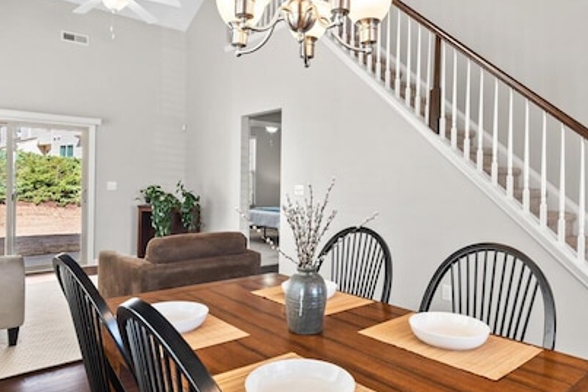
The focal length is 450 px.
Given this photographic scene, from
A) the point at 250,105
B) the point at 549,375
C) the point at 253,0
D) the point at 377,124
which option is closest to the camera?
the point at 549,375

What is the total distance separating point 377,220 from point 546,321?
2500 mm

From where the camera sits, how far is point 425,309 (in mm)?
1891

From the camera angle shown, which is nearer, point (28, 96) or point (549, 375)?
point (549, 375)

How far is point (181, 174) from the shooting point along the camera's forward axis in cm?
723

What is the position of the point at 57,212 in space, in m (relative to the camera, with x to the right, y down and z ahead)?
(-3.25, 0.22, 6.33)

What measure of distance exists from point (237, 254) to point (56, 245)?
4026 mm

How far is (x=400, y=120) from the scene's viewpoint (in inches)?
148

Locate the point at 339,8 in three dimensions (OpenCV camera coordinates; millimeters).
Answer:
(191, -784, 1844)

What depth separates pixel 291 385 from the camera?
1098 mm

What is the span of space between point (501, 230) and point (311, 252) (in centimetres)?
207

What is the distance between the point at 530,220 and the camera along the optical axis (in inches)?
114

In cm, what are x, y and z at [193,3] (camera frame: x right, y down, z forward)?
(-150, -290, 675)

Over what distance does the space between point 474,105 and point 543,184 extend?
67.4 inches

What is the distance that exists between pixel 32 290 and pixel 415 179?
13.5 ft

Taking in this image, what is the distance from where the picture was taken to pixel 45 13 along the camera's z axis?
6.00 m

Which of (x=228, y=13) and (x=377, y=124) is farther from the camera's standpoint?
(x=377, y=124)

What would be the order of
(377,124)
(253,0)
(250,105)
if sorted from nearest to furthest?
(253,0), (377,124), (250,105)

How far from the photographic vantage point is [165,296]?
1968 mm

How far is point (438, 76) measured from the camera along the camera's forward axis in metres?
3.56

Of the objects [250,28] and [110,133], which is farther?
[110,133]

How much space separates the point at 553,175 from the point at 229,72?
420cm

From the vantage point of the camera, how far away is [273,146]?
364 inches
